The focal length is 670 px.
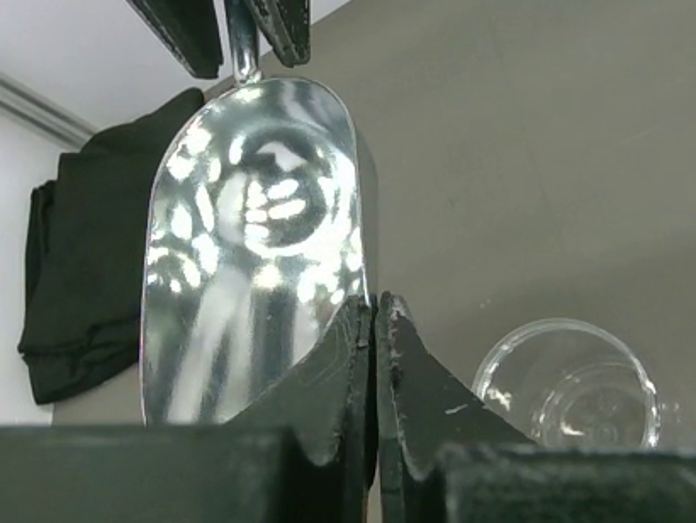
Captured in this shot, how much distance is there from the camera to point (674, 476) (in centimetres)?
3.2

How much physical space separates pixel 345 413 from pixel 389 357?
0.02 m

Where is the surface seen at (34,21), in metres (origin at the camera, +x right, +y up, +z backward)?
(-0.316, 0.243, -0.664)

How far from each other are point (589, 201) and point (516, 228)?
5.1 cm

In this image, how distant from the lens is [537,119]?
466mm

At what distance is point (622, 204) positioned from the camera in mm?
410

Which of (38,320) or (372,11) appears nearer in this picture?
(372,11)

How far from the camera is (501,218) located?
1.498ft

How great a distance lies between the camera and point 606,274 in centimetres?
40.1

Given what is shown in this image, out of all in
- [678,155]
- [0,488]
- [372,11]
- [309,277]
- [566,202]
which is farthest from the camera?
[372,11]

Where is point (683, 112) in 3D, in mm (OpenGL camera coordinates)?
(212, 94, -406)

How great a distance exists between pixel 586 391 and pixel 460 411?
32.7 cm

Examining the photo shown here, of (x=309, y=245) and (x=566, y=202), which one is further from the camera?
(x=566, y=202)

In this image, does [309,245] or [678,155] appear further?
[678,155]

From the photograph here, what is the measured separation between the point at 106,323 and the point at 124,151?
18.5cm

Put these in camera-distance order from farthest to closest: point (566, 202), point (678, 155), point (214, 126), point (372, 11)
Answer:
1. point (372, 11)
2. point (566, 202)
3. point (678, 155)
4. point (214, 126)

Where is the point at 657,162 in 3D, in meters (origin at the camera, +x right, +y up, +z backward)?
(0.194, 0.062, -0.405)

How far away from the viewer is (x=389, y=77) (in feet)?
1.85

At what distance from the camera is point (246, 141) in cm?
17.4

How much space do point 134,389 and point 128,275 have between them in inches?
4.08

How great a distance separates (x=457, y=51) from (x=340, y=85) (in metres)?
0.12

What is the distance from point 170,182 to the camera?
0.17 m

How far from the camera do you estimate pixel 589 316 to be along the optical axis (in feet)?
1.31
